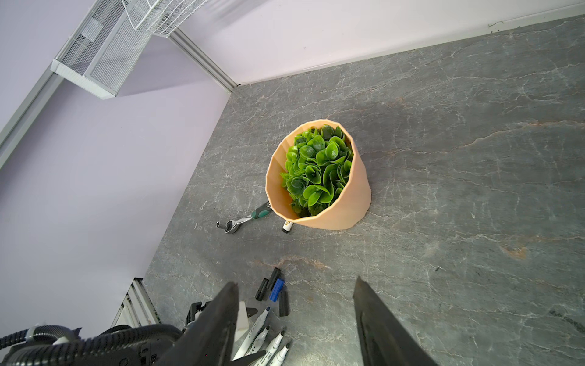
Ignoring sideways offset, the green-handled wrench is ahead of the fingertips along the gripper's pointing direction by 13 inches.
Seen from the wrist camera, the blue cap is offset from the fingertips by 1 inch left.
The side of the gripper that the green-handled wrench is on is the left.
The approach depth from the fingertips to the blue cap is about 7 inches.
